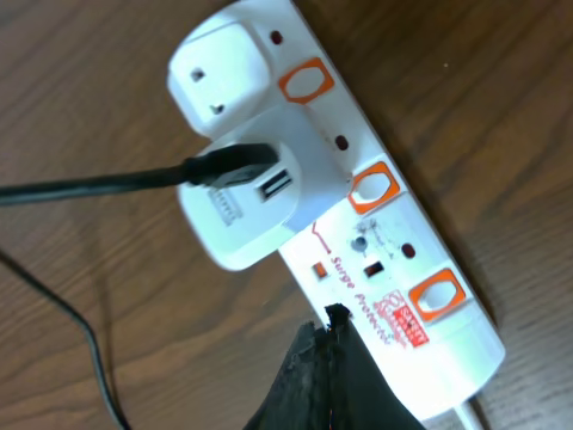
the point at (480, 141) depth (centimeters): 17.3
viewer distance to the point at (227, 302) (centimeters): 23.1
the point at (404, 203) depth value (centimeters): 16.9
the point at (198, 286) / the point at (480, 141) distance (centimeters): 17.4
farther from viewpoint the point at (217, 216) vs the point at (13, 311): point at (13, 311)
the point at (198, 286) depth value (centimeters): 23.7
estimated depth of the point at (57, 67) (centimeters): 25.0
